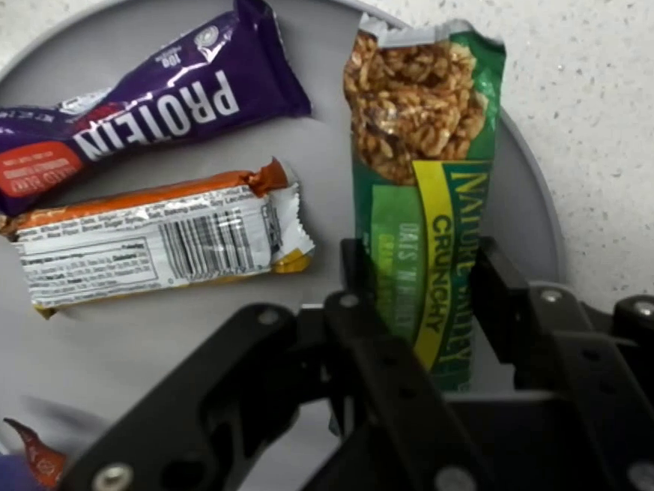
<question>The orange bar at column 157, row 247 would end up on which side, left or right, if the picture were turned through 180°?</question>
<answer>right</answer>
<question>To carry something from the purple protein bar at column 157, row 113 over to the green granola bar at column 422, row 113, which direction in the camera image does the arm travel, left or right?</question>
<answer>right</answer>
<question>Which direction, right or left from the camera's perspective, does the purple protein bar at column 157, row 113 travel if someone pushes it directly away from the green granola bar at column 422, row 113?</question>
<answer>left</answer>
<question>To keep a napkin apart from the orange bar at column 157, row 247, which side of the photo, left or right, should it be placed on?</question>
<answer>right</answer>
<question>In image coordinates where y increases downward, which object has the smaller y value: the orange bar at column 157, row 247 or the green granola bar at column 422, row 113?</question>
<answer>the green granola bar</answer>
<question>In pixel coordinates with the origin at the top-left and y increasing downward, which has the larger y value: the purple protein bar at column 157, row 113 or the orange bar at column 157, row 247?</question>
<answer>the orange bar</answer>
